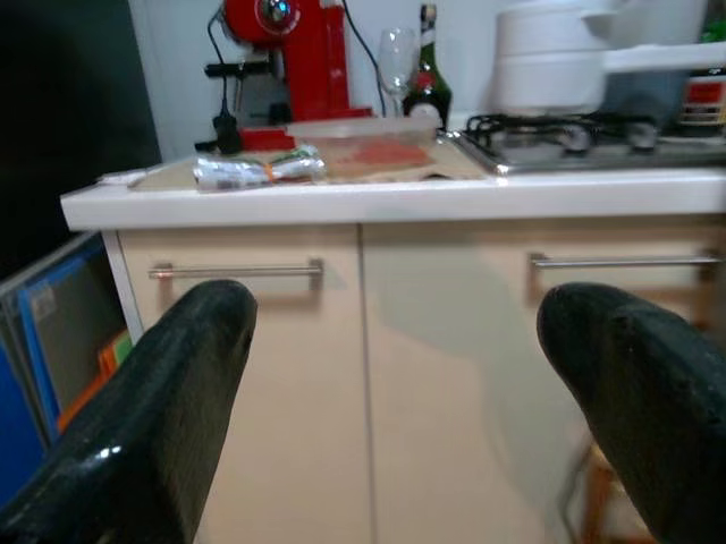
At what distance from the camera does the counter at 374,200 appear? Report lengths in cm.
It's roughly 46.7 centimeters from the lens.

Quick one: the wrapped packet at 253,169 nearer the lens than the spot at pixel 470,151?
yes

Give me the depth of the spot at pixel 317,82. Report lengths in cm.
The spot at pixel 317,82 sits about 82.6 centimeters away.

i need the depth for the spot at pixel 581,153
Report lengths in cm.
Roughly 51.0 centimeters from the viewpoint.

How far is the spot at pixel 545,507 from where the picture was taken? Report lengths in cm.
Around 61.6 centimeters.

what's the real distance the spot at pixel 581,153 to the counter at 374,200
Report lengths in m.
They're about 0.242 meters apart.

